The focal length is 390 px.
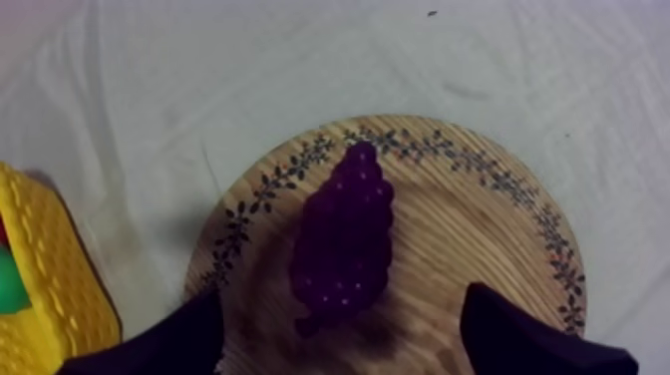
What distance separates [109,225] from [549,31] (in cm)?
44.9

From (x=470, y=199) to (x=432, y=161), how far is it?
0.138ft

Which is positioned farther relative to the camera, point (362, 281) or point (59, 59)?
point (59, 59)

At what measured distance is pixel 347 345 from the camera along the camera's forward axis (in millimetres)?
293

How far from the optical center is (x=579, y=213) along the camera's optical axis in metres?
0.275

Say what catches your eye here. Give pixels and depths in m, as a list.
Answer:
- board (470, 229): 0.280 m
- grapes (344, 234): 0.290 m

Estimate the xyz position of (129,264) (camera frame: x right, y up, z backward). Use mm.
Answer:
(-194, -70, -322)

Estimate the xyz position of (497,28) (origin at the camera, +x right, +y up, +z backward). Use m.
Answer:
(0.142, 0.142, -0.295)

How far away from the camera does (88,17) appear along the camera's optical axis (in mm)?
350

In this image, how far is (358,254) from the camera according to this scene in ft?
0.944

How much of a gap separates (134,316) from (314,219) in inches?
8.02

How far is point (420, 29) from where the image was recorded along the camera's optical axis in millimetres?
307

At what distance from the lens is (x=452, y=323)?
0.278 metres

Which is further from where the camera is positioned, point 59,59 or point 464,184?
point 59,59

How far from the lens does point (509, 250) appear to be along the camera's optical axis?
0.275 meters

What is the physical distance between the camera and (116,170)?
331 mm

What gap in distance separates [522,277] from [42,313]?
36.0 centimetres
